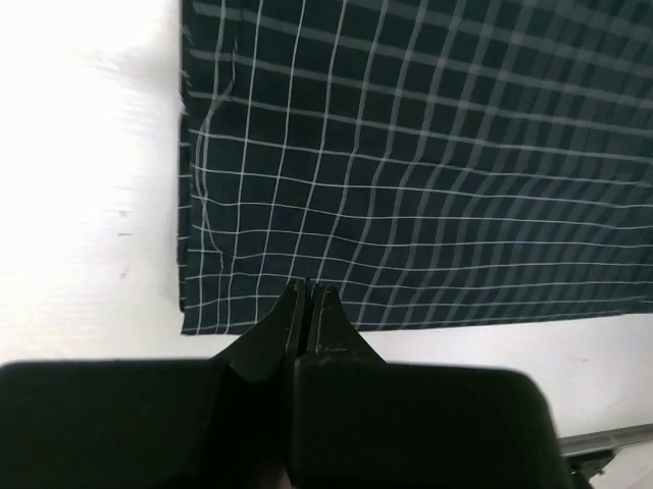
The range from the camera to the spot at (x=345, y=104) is 19 centimetres.
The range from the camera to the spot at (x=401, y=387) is 3 centimetres.
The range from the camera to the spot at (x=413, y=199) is 23 centimetres.
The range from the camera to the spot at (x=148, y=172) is 19 centimetres.
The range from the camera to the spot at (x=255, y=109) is 18 centimetres.
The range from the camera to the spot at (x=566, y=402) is 48 centimetres.
